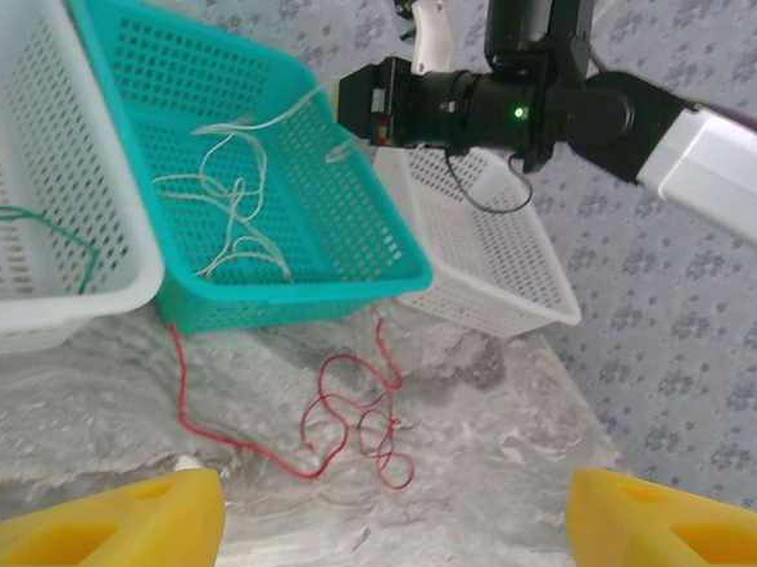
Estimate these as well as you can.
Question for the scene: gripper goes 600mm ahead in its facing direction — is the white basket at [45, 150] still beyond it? No.
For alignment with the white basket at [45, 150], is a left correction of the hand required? Yes.
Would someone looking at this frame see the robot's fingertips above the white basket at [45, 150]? No.
